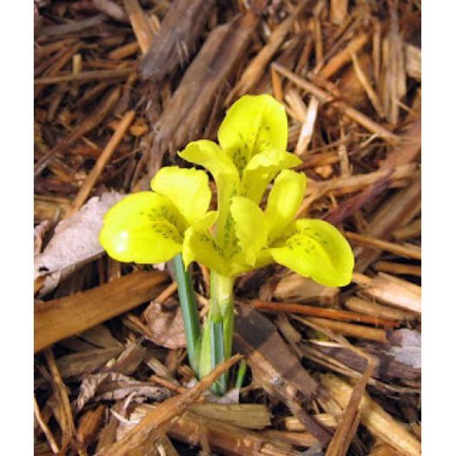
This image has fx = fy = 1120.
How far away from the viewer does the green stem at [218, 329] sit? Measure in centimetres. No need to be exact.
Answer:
24
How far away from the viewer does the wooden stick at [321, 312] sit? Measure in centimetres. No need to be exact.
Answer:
27
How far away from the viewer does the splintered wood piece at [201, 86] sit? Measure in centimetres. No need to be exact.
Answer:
30
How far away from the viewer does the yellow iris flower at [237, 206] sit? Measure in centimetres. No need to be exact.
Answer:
22
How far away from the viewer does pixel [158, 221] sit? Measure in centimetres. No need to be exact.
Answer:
23
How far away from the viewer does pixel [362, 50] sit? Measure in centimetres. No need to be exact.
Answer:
32
